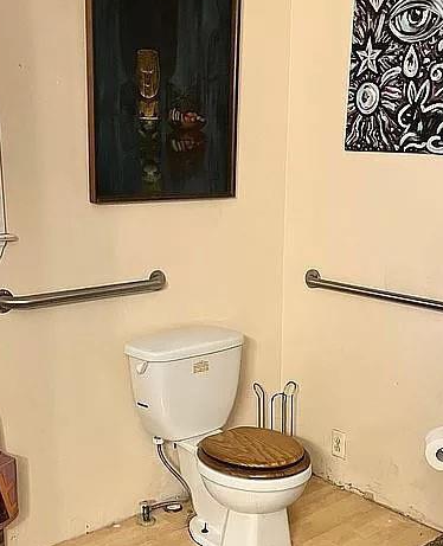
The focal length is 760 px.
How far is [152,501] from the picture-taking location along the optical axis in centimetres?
278

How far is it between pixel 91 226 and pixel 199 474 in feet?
2.94

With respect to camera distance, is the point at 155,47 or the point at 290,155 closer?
the point at 155,47

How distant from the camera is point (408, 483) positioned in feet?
9.02

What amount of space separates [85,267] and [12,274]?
0.84 feet

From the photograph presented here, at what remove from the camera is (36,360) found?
7.88 ft

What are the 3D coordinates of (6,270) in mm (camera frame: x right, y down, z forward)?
(-641, -6, 2290)

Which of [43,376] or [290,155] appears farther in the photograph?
[290,155]

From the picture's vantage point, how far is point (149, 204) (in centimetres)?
262

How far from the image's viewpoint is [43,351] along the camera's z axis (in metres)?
2.41

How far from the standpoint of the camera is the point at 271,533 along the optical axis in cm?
242

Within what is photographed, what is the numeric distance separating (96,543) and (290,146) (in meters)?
1.64

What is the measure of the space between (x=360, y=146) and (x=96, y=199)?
97cm

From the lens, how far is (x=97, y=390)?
2566 millimetres

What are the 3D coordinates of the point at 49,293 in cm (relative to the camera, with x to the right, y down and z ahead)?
(-54, 6, 238)

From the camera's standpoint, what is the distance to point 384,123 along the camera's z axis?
266 centimetres

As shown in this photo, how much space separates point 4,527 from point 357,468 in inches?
53.6

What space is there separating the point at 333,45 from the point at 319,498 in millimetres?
1691

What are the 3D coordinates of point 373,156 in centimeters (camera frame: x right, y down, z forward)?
(54, -41, 272)

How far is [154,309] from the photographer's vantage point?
2.69m
